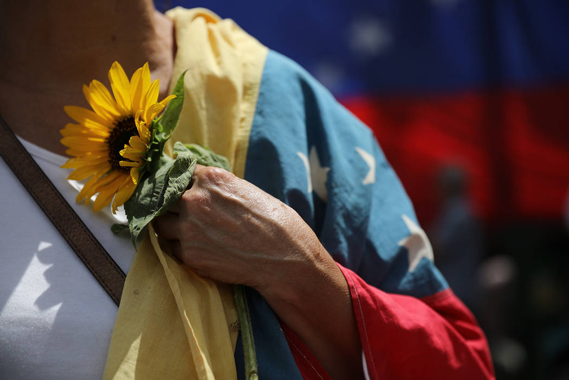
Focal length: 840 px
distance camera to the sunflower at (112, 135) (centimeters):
69.7
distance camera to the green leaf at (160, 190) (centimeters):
68.8
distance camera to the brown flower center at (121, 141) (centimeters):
69.5
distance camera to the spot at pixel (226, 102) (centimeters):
80.3
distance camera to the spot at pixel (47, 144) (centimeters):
77.2
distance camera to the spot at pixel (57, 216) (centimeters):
72.8
